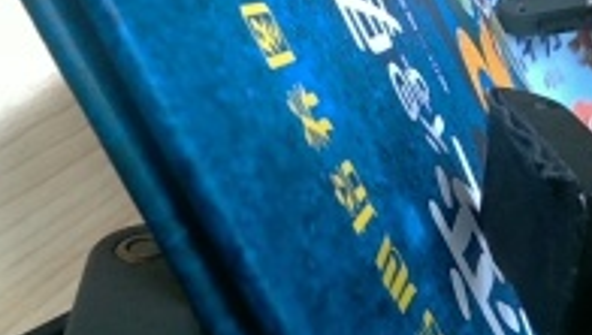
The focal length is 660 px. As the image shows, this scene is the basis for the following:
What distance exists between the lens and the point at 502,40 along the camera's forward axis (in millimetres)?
294

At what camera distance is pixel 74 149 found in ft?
0.82

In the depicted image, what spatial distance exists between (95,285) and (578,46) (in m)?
0.33

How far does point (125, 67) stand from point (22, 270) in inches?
7.88

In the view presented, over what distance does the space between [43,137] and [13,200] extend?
25mm

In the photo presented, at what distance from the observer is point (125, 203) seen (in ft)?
0.84

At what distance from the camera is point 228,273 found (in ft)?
0.21

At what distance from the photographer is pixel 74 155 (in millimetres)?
251

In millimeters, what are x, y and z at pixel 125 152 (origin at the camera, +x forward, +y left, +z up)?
(64, 16, 2)

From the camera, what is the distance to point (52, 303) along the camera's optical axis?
0.793 feet

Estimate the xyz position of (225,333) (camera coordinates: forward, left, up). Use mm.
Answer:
(65, 7, -16)

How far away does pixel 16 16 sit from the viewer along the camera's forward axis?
9.80 inches

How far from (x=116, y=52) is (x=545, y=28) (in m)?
0.28

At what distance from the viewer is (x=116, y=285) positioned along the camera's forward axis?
2.87 inches

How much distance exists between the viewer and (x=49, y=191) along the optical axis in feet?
0.81

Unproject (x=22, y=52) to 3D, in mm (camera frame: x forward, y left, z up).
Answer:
(248, 102, 43)
